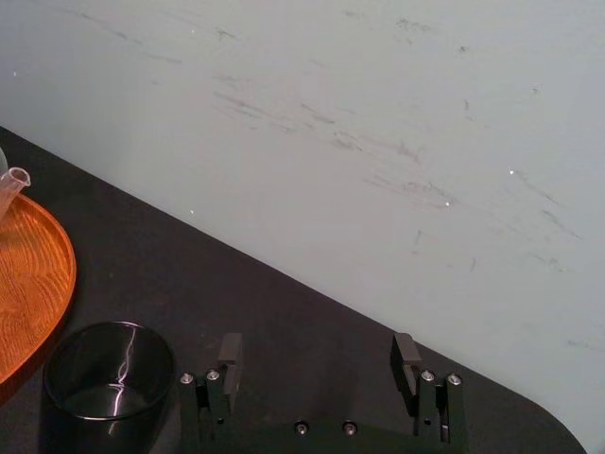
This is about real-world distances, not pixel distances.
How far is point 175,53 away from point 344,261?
0.303 meters

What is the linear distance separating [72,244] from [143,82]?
0.672 ft

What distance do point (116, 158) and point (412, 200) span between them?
1.231 ft

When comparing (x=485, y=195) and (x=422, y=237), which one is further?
(x=422, y=237)

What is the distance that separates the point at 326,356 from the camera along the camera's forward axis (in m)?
0.355

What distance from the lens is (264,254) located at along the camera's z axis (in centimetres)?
46.5

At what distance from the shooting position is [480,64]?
333 mm

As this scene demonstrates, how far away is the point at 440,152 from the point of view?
368 millimetres

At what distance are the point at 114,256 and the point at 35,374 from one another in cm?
14.5

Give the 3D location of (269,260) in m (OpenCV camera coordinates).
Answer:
(-0.044, 0.035, 0.466)

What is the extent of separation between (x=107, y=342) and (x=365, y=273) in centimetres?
28.3

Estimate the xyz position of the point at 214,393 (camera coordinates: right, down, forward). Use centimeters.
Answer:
(-3.6, 6.3, 14.6)

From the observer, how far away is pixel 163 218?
465mm

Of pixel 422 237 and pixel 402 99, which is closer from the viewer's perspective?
pixel 402 99

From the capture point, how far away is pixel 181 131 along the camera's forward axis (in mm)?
442

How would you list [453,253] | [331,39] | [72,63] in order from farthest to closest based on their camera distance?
[72,63] > [453,253] > [331,39]

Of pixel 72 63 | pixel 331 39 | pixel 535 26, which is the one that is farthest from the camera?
pixel 72 63

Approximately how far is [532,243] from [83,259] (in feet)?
1.439

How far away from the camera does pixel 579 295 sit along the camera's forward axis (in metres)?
0.374

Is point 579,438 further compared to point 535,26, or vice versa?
point 579,438

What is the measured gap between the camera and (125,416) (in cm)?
18.6

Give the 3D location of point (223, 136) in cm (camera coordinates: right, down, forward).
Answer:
(-9.4, -11.1, 42.8)

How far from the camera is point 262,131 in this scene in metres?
0.414
